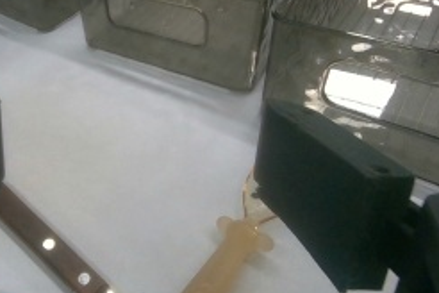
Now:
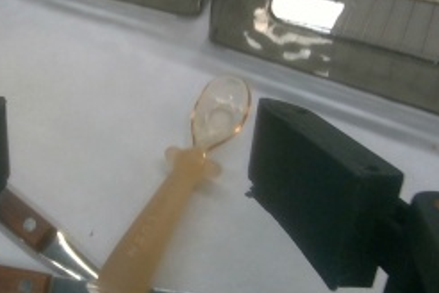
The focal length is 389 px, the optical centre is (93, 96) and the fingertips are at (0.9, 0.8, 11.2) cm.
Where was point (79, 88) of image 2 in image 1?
[134, 151]
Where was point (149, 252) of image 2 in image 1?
out of view
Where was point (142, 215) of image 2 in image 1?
[194, 282]
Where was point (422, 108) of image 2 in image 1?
out of view
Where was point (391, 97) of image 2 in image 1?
out of view
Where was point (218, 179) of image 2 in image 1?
[270, 253]
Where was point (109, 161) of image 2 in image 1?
[161, 225]
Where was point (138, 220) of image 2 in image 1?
[190, 286]
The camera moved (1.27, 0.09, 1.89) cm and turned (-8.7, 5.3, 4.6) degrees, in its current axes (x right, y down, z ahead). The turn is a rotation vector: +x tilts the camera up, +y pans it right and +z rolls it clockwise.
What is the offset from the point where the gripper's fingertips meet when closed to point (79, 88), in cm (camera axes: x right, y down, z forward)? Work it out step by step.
In image 1: (134, 151)
Lens distortion: small
Without the rotation = (134, 151) rotated by (8.7, -5.3, -4.6) degrees = (99, 89)
Disparity in x = 99 - 79 = 20 px
Pixels from centre = 99 - 93 = 6 px
Depth = (focal length × move right - pixels from centre × move ahead) / disparity = (389 × 1.27 - 6 × 1.89) / 20 = (494.03 - 11.34) / 20 = 482.69 / 20 = 24.1 cm
Right of the camera = (x - centre x) × depth / focal length = (79 - 93) × 24.1 / 389 = -0.9 cm
Down from the camera = (y - centre y) × depth / focal length = (88 - 96) × 24.1 / 389 = -0.5 cm
Offset = (right, down, depth) - fingertips = (-0.9, -0.5, 24.1) - (0.9, 0.8, 11.2) = (-1.8, -1.3, 12.9) cm
Would the fingertips close on that exact spot? no
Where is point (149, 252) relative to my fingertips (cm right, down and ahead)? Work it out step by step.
In image 1: out of view, so can't triangulate
Estimated depth ≈ 15.1 cm
Right of the camera = (x - centre x) × depth / focal length = (149 - 93) × 15.1 / 389 = 2.2 cm
Down from the camera = (y - centre y) × depth / focal length = (252 - 96) × 15.1 / 389 = 6.1 cm
Offset = (right, down, depth) - fingertips = (2.2, 6.1, 15.1) - (0.9, 0.8, 11.2) = (1.3, 5.3, 3.9) cm
Would the fingertips close on that exact spot? no
